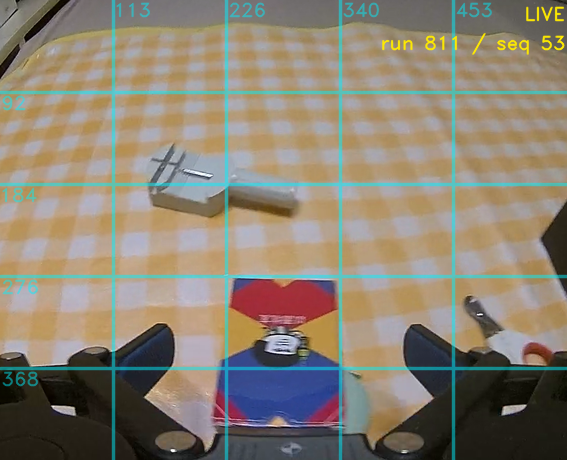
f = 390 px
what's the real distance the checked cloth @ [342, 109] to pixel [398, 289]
approx. 19.4 cm
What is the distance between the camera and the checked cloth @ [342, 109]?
approx. 35.9 cm
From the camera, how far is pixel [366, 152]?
approx. 32.3 cm
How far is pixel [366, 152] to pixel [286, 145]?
approx. 6.9 cm
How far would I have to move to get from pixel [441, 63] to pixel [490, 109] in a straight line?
approx. 9.8 cm
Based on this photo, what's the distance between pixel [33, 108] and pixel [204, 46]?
approx. 21.3 cm
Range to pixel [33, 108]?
approx. 33.6 cm
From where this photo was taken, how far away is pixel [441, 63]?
approx. 42.1 cm
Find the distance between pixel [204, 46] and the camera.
approx. 42.1 cm
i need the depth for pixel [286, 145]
approx. 32.4 cm
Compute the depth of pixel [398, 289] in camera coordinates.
approx. 24.5 cm
